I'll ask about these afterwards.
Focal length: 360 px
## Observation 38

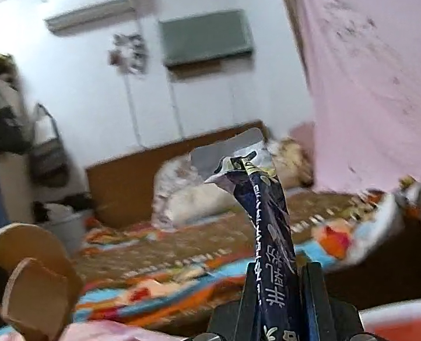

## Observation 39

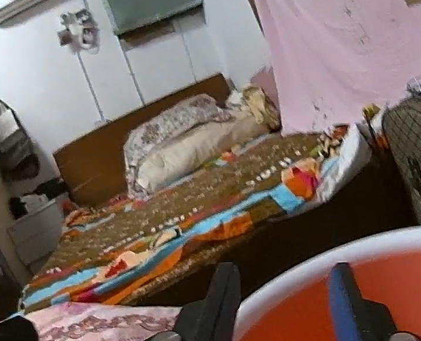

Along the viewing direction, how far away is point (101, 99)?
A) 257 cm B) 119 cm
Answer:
A)
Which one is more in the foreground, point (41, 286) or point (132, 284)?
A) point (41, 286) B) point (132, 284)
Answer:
B)
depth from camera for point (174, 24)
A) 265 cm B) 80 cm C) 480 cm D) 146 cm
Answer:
A)
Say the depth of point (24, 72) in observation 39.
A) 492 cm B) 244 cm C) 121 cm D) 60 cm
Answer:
B)
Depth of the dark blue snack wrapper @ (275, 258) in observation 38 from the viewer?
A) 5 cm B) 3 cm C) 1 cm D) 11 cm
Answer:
D)
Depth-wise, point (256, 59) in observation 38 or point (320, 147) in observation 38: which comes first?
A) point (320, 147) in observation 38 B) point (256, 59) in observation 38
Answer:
A)
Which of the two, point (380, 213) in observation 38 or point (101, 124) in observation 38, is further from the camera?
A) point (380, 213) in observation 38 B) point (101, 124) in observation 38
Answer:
B)
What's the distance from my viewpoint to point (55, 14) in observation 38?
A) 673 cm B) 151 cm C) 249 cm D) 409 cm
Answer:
C)
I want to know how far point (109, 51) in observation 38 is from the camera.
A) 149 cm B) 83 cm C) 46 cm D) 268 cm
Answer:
D)
